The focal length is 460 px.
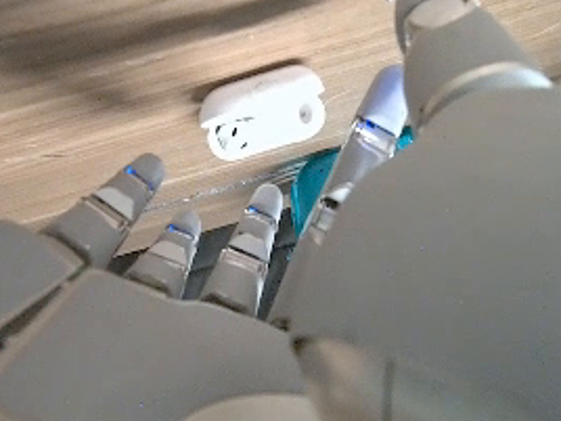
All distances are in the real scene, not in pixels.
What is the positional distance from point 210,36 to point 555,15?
0.671 ft

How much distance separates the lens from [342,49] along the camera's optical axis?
224mm

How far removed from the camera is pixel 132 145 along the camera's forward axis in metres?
0.26

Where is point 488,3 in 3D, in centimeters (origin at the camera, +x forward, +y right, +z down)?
(22.4, 9.7, -9.0)

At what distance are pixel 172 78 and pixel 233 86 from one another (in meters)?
0.03

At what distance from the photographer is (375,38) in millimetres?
224

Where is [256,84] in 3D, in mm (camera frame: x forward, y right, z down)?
(215, -12, -54)

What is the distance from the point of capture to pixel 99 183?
0.31m

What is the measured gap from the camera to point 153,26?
15.8 centimetres

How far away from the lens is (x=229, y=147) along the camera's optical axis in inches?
9.19

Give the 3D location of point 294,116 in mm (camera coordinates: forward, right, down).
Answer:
(238, 6, -45)

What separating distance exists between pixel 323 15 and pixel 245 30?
32mm

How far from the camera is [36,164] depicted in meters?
0.25

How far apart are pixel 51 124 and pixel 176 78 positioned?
62 mm

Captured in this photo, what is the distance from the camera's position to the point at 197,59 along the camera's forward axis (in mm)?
190

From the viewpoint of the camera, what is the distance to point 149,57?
0.18 m
